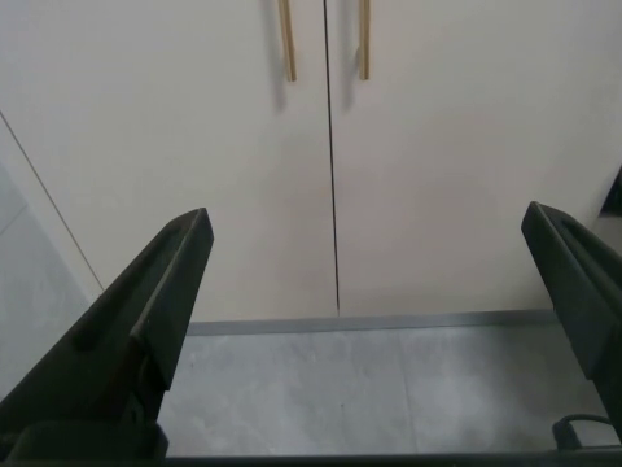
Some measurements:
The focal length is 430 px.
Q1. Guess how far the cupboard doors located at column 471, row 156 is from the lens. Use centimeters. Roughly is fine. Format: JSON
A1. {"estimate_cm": 54}

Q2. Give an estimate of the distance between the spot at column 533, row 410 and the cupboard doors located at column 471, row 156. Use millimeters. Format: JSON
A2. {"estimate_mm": 474}

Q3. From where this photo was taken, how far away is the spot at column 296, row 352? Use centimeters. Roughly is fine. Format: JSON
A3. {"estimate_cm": 83}

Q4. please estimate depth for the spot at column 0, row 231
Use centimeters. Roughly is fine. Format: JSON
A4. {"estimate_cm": 55}

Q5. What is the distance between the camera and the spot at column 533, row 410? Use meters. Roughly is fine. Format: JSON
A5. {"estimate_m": 0.70}

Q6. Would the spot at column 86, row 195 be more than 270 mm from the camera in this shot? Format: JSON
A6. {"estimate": true}

